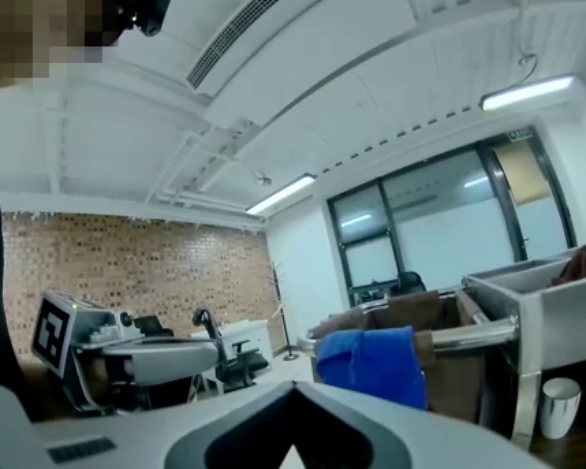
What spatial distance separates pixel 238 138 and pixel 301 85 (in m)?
1.106

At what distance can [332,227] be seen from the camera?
3687 mm

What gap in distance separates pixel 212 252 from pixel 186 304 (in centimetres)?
96.3

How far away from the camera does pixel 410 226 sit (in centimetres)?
301.1

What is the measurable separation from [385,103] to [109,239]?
372.5 centimetres

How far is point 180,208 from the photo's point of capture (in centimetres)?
299.2

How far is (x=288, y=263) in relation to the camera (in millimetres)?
3921

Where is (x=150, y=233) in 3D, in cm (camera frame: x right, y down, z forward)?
(-198.9, -8.2, 259.5)

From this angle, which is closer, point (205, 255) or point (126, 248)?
point (126, 248)

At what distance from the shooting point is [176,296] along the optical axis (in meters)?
2.574

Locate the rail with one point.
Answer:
(476, 335)

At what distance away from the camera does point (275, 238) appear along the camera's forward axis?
13.751 ft

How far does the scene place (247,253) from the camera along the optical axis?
3847 mm

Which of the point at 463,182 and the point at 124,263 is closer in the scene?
the point at 124,263

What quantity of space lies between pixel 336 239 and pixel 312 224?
0.516m

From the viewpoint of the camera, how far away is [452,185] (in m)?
2.709

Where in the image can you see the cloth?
(370, 365)

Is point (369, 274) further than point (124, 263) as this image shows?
Yes

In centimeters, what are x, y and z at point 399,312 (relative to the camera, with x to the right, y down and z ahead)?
(31.3, 21.7, 52.9)
